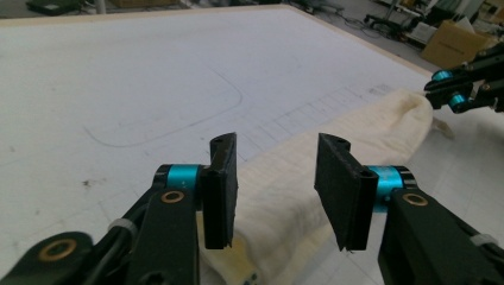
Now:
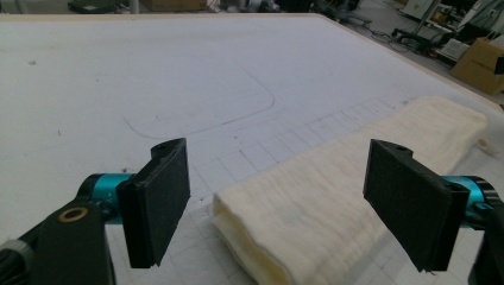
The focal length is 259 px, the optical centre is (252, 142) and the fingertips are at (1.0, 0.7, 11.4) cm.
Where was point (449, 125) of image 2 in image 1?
[409, 112]
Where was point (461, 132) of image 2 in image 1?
[419, 119]
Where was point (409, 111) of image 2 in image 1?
[374, 99]
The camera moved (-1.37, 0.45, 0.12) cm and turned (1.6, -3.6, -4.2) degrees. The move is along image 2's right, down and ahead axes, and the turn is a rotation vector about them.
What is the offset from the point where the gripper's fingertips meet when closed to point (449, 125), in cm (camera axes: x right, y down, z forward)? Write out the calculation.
In image 1: (409, 112)
Lens distortion: small, but the shift is too small to rely on once the turn is undone
Depth by eye ≈ 24.9 cm
Right of the camera ≈ 19.2 cm
Down from the camera ≈ -1.7 cm
From the fingertips = (right, down, depth) - fingertips = (19.2, -1.7, 24.9) - (1.0, 0.7, 11.4) = (18.2, -2.4, 13.5) cm
Between the fingers? no
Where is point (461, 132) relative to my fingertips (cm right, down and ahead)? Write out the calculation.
In image 1: (419, 119)
Lens distortion: small, but the shift is too small to rely on once the turn is undone
Depth by eye ≈ 24.5 cm
Right of the camera ≈ 20.1 cm
Down from the camera ≈ -1.0 cm
From the fingertips = (right, down, depth) - fingertips = (20.1, -1.0, 24.5) - (1.0, 0.7, 11.4) = (19.1, -1.7, 13.1) cm
Between the fingers? no
